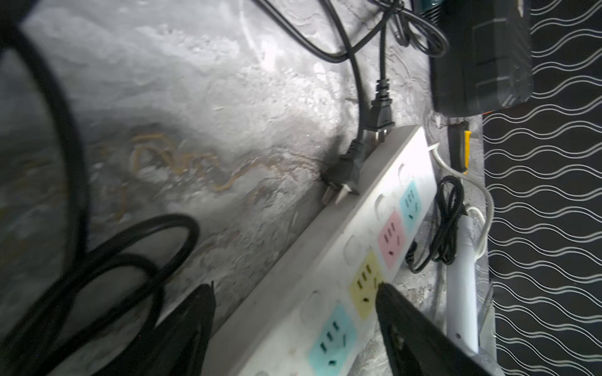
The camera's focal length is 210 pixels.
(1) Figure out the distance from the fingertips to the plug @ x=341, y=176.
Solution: My estimate: 78 millimeters.
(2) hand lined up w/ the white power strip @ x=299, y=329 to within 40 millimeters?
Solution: yep
